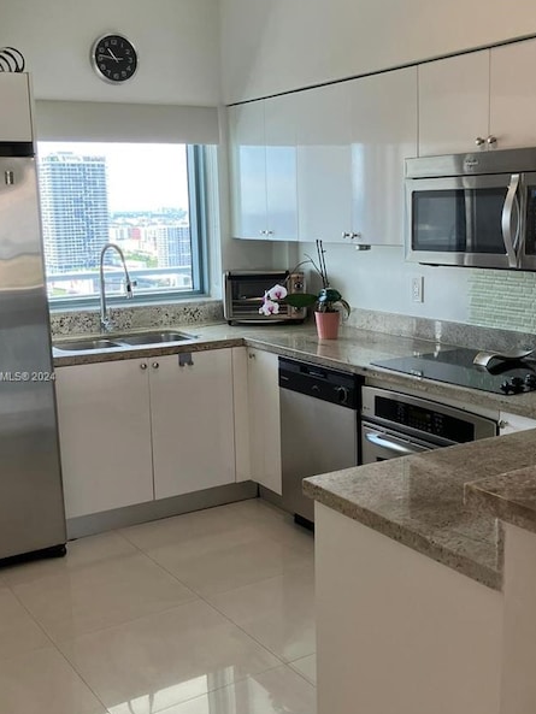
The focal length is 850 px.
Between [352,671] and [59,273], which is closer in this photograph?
[352,671]

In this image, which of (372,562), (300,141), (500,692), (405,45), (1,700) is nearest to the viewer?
(500,692)

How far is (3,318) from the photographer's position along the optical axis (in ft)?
11.7

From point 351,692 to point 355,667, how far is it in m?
0.08

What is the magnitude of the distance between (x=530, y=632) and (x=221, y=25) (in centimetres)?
404

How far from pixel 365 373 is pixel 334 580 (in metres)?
1.59

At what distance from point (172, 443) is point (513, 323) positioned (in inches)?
68.2

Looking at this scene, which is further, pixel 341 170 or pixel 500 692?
pixel 341 170

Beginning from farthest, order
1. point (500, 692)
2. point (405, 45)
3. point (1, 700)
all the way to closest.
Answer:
1. point (405, 45)
2. point (1, 700)
3. point (500, 692)

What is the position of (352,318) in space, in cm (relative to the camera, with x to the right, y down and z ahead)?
(44, -20, 442)

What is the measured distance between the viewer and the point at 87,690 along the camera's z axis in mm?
2799

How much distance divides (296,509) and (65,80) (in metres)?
2.40

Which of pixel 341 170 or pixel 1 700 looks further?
pixel 341 170

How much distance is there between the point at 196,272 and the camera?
496cm

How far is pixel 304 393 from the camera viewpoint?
387 cm

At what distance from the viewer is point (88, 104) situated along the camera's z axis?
433 cm

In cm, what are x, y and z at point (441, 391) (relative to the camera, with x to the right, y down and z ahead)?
(63, 13, 308)

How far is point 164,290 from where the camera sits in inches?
191

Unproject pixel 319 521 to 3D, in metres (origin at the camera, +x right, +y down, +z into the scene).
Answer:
(0.12, 0.39, 2.00)

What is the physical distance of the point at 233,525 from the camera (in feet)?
13.8

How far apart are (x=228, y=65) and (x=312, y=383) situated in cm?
191

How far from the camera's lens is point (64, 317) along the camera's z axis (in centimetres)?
439

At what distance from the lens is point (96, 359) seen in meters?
3.91
